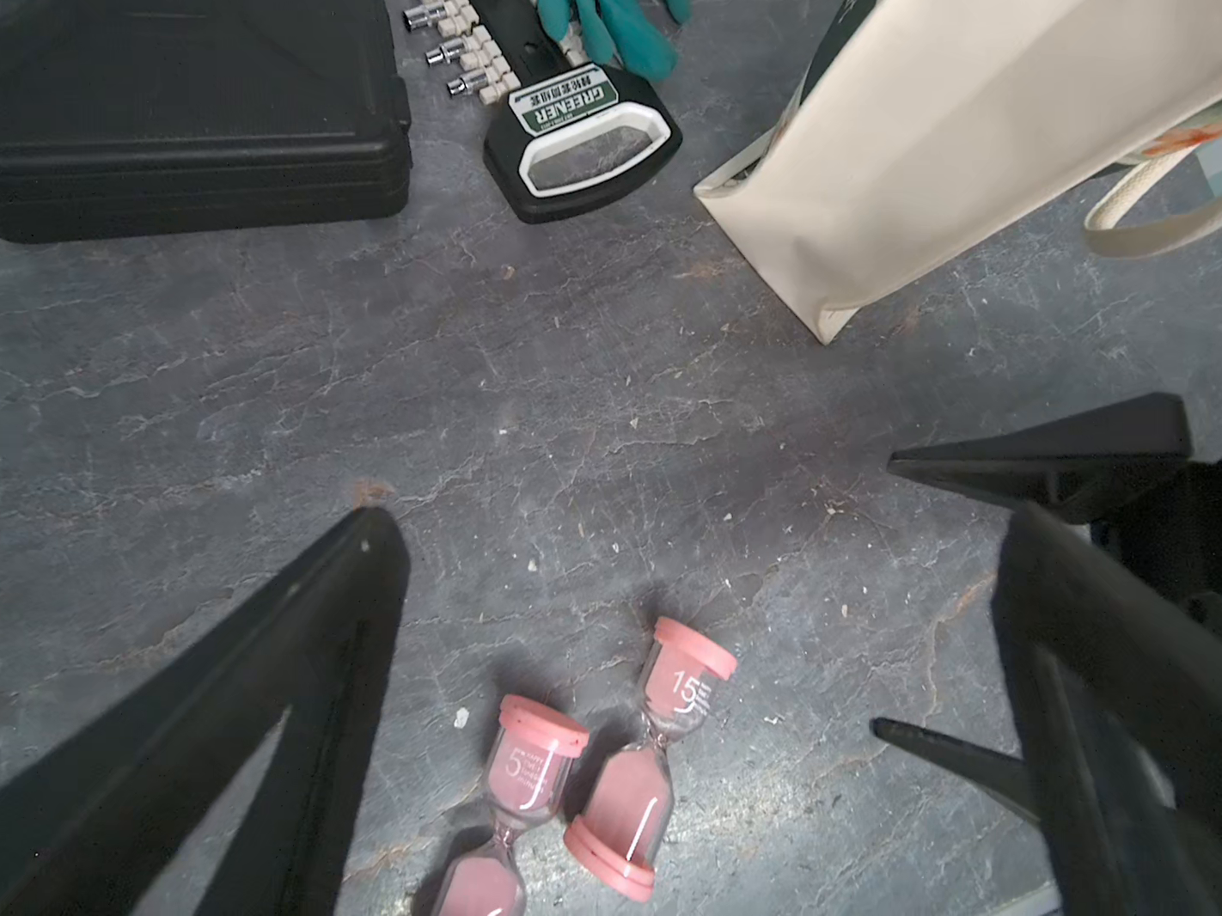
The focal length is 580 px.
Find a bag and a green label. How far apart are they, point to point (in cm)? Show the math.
Bag: at (1084, 11), depth ≈ 19.3 cm
Green label: at (575, 94), depth ≈ 36.1 cm
Gap in the image plane ≈ 18.7 cm
Depth gap = 36.1 - 19.3 = 16.8 cm
Straight-line distance = sqrt(gap in the image plane^2 + depth gap^2) = sqrt(18.7^2 + 16.8^2) = 25.1 cm
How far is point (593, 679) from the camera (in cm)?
31.2
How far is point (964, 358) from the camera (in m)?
0.421
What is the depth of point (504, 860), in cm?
26.1
